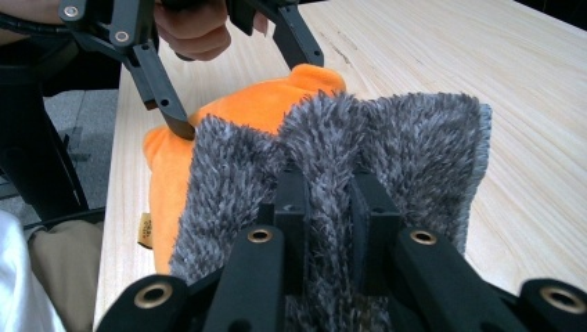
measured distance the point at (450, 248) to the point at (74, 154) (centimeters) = 148
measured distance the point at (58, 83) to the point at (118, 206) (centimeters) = 128
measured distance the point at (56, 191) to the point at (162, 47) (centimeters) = 25
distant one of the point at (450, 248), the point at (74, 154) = point at (74, 154)
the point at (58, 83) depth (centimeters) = 117
